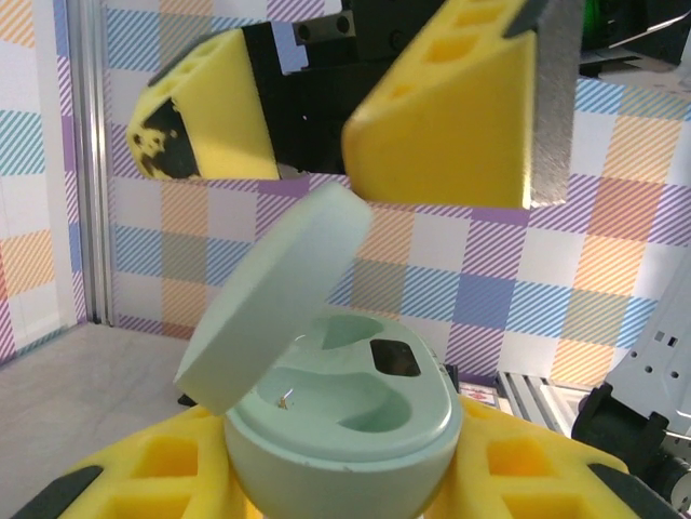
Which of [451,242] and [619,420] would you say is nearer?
[619,420]

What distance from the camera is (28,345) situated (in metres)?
0.66

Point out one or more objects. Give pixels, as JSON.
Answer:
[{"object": "mint-green charging case", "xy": [340, 416]}]

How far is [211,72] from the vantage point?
5.59 inches

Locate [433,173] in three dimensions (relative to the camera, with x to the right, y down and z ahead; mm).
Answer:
(18, -16, 79)

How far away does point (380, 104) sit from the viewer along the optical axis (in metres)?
0.08

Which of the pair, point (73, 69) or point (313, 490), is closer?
point (313, 490)

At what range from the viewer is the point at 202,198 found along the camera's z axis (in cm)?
72.7

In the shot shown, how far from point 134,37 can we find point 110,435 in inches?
23.39

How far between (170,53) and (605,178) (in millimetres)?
700

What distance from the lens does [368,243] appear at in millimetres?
702

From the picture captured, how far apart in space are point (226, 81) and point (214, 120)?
0.01 meters

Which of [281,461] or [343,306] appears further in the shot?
[343,306]

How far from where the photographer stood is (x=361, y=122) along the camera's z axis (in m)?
0.07

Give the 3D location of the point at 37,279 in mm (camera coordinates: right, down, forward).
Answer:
(-478, 29, 664)

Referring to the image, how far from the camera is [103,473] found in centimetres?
6.0

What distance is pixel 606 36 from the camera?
19.3cm

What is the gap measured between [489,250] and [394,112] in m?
0.64
